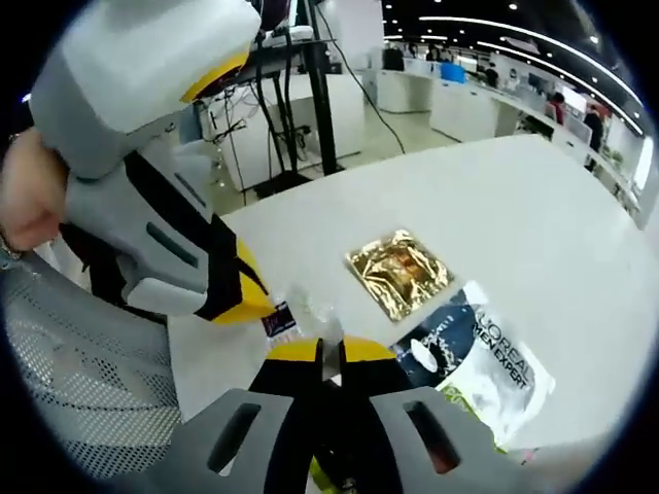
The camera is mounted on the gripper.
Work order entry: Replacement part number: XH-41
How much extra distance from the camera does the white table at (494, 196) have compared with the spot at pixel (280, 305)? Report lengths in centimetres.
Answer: 6.4
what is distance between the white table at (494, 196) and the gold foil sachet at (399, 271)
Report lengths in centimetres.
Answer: 17.8
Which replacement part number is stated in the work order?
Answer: The replacement part number stated is XH-41.
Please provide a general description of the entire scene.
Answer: A white table holding several small packets stands in a bright, open office. Gripper jaws with yellow tips appear in the foreground, and a second, similar gripper is visible on the left. In the background there are long white desks, a few people and linear ceiling lights.
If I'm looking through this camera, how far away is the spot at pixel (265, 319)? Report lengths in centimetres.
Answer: 13.6
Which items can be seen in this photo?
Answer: The photo shows a white table, several packets, two grippers with yellow tips, a grey mesh surface, cables, white desks and some people in the background.
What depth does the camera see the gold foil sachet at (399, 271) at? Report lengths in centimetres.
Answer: 15.2
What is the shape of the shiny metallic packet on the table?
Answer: It is roughly square.
